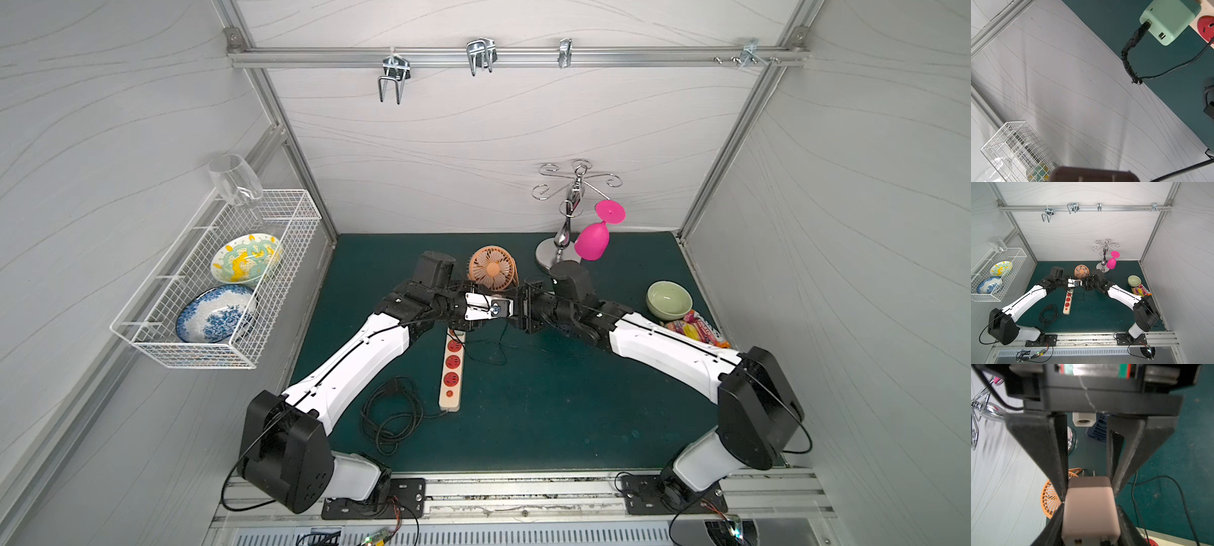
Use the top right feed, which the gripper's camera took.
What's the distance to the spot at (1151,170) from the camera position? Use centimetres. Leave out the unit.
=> 65.1
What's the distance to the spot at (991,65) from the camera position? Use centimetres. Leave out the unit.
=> 68.5
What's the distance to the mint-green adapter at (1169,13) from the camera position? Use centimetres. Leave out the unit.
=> 20.6
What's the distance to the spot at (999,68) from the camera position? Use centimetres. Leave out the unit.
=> 68.3
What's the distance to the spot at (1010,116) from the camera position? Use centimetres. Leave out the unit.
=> 66.8
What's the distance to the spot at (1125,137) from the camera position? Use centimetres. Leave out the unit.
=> 65.9
